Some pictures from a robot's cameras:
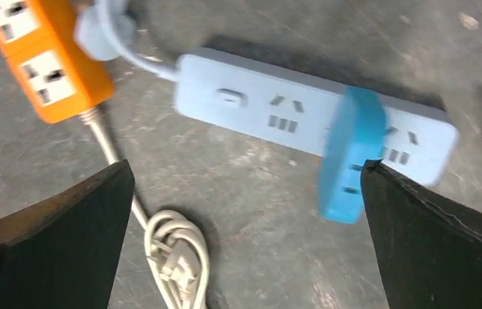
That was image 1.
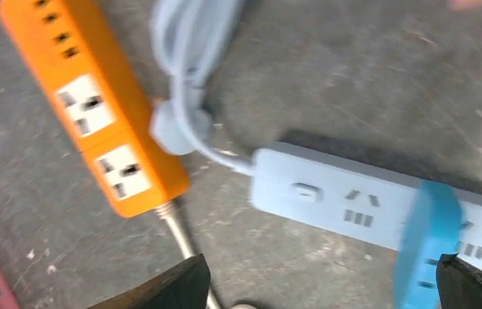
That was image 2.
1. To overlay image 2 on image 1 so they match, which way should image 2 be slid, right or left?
left
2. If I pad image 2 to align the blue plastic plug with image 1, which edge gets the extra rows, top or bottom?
bottom
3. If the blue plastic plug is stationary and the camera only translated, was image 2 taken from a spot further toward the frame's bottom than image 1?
no
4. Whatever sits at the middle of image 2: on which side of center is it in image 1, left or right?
left
